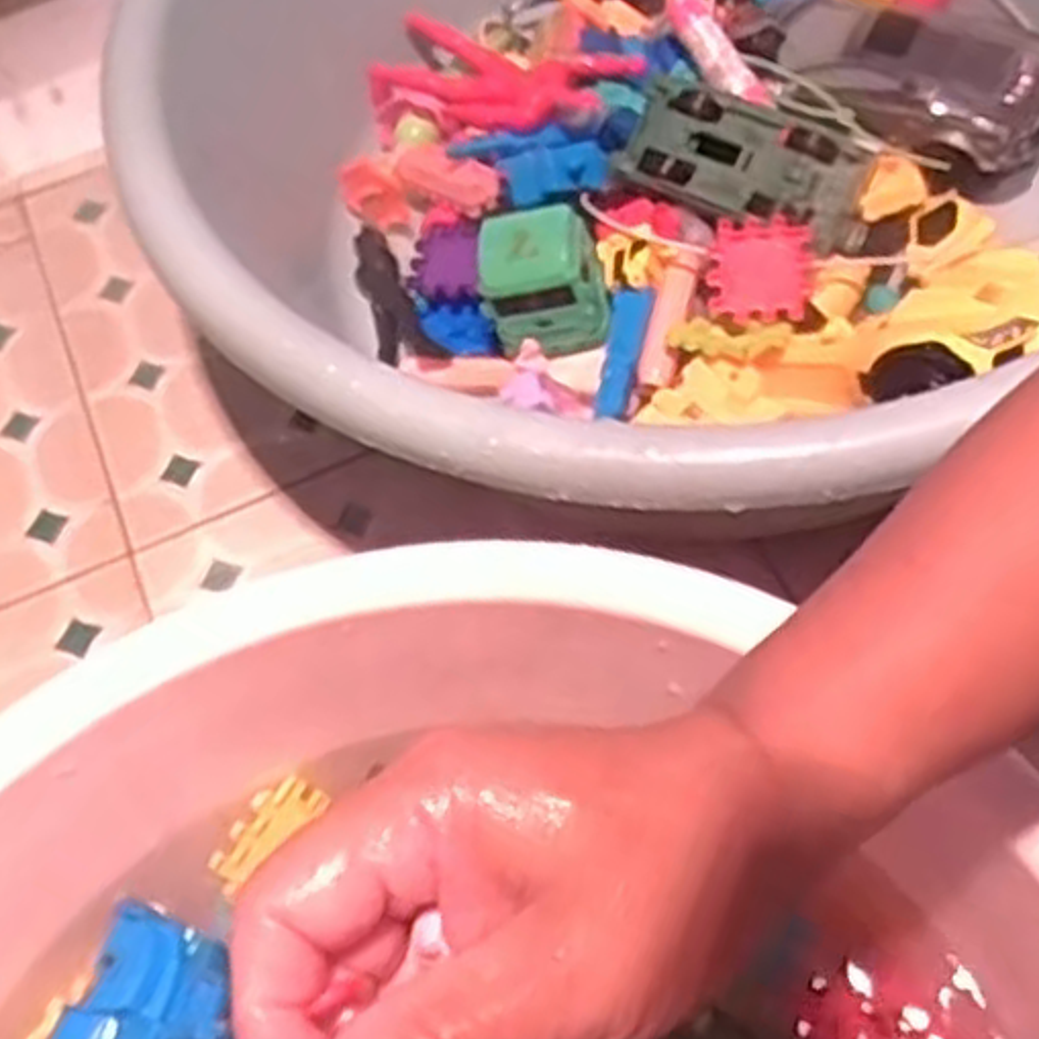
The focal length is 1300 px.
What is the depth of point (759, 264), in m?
0.677
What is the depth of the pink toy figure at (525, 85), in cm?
80.7
